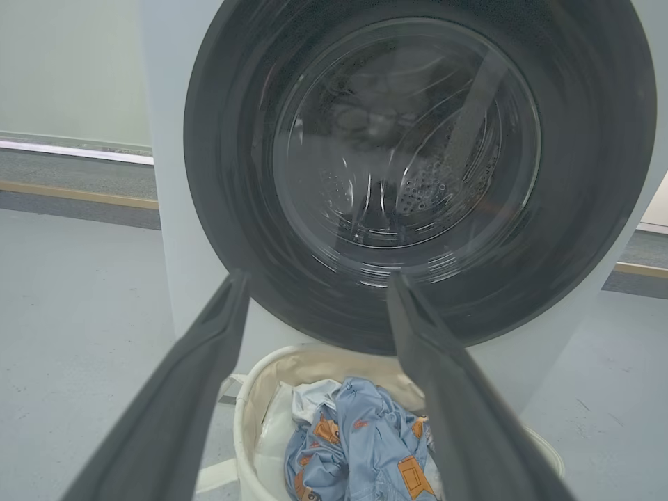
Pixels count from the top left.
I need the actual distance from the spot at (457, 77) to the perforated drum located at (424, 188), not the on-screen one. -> About 13.5 centimeters.
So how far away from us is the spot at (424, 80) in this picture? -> About 37.5 centimeters.
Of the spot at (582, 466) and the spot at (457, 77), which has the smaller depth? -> The spot at (457, 77).
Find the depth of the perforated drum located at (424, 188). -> About 44.8 centimeters.
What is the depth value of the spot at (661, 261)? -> About 120.5 centimeters.
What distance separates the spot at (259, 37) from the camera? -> About 32.8 centimeters.
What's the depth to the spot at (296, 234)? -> About 46.6 centimeters.
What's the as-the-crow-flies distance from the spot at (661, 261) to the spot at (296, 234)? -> About 141.8 centimeters.
